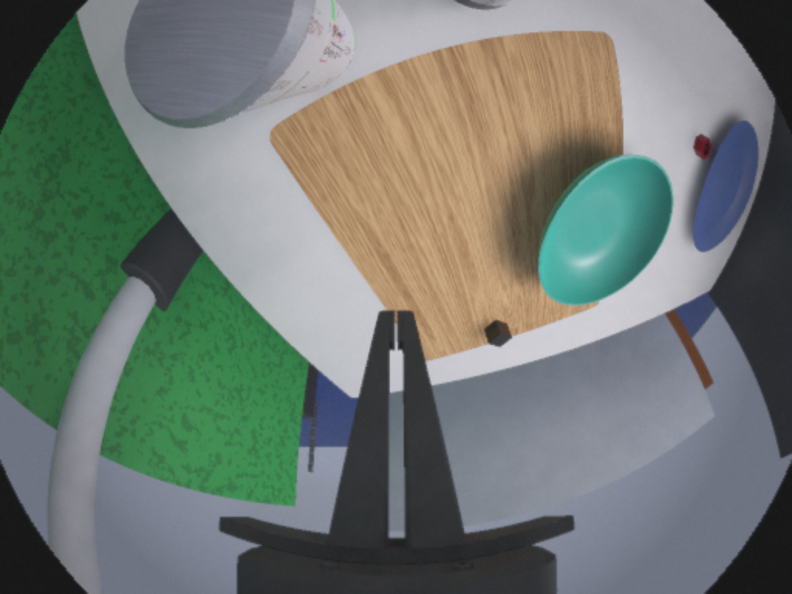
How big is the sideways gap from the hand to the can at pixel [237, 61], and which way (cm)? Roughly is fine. Left 4cm.
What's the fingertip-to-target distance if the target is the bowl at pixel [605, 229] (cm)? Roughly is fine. 25cm.
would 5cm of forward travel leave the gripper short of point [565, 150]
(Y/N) Y.
